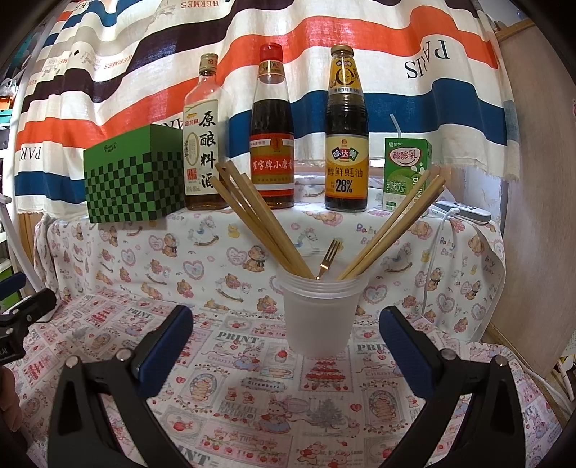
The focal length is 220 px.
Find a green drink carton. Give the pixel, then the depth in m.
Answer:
(407, 173), 0.256 m

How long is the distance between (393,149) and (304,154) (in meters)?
0.129

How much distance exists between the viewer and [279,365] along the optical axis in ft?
0.697

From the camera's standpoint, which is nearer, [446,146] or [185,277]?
[446,146]

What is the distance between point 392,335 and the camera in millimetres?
88

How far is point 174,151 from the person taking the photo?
278 mm

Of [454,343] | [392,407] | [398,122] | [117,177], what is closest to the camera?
[392,407]

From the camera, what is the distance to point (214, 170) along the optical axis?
0.927ft

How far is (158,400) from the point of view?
5.73 inches

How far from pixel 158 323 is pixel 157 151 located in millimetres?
241

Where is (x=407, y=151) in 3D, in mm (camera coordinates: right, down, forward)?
(163, -124, 247)

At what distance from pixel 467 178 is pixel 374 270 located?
27.8 cm

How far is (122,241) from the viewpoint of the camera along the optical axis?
11.66 inches

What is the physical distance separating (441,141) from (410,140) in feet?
0.147

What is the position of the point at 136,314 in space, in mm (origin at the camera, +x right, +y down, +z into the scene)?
(-236, 113, 276)

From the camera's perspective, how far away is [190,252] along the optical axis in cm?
29.2

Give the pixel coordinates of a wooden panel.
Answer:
(533, 216)

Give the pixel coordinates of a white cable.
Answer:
(431, 261)

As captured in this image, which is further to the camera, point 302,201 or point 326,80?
point 302,201

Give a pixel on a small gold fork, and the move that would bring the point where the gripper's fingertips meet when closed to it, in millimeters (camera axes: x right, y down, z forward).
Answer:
(328, 261), offset (51, -13, 142)

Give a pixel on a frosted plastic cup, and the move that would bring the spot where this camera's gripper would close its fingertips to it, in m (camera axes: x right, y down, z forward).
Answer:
(319, 317), offset (0.030, 0.034, 0.070)

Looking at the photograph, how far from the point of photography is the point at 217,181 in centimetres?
19.3
